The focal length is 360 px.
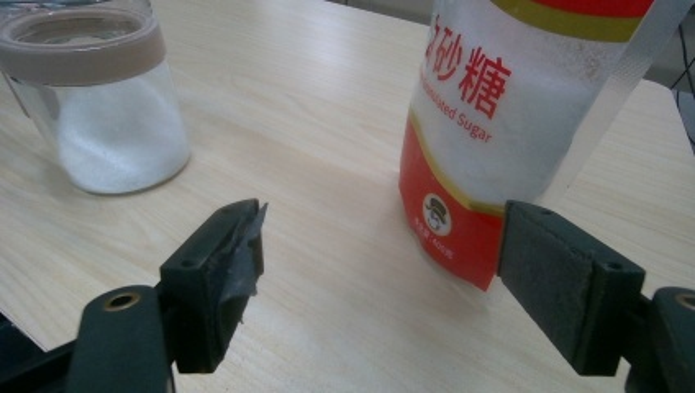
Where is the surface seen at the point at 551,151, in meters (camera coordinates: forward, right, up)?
(0.131, 0.076, 0.017)

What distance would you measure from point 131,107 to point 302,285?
0.140m

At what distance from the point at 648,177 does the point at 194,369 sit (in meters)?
0.366

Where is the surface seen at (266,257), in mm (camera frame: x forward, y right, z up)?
(205, -46, -35)

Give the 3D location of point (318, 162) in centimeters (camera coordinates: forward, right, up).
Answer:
(27.5, -2.1, 2.6)

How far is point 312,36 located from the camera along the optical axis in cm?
47.9

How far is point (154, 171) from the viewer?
23.2cm

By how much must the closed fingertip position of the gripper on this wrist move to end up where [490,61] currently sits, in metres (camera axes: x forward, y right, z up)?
(0.022, 0.046, 0.058)

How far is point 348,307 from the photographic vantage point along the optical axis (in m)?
0.186

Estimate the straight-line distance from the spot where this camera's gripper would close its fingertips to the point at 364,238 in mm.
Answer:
111

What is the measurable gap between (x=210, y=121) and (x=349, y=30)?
0.293m

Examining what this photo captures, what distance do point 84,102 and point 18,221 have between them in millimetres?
91

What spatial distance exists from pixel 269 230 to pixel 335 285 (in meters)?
0.057

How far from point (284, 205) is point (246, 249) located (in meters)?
0.155

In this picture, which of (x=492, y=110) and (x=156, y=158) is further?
(x=156, y=158)

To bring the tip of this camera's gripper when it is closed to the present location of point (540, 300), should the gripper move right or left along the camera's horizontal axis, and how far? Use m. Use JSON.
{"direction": "right", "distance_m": 0.037}

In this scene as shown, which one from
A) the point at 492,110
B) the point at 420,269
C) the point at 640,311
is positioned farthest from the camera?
the point at 420,269

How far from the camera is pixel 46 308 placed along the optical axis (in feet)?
0.571

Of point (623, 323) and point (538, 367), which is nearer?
point (623, 323)

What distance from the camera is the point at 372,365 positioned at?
16.5 cm

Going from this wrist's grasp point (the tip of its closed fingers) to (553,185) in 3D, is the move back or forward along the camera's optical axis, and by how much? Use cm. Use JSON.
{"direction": "forward", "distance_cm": 2.9}

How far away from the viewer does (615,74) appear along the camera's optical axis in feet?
0.354

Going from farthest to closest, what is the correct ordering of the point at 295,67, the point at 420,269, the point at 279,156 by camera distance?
the point at 295,67 > the point at 279,156 > the point at 420,269

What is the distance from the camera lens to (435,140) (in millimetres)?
177

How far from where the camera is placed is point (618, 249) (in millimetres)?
232

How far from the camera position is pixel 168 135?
23.0 cm
